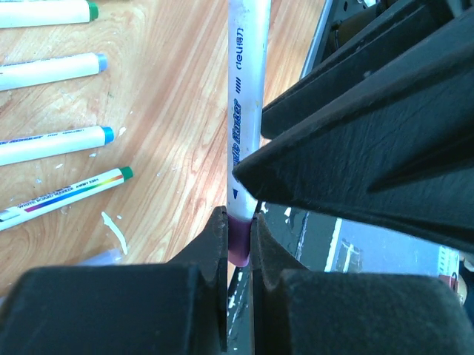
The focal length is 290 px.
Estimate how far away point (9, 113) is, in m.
0.166
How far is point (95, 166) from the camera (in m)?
0.193
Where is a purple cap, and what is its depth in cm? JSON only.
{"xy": [239, 229], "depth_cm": 11.6}
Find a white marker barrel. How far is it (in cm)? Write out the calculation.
Pixel: (56, 69)
Edge pixels: (51, 59), (54, 81)
Size in the image = sqrt((54 - 51)^2 + (81 - 59)^2) = 22 px
True size ≈ 1.2 cm
Depth = focal length * true size / size in the image = 290 * 1.2 / 22 = 15.8 cm
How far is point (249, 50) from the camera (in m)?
0.084
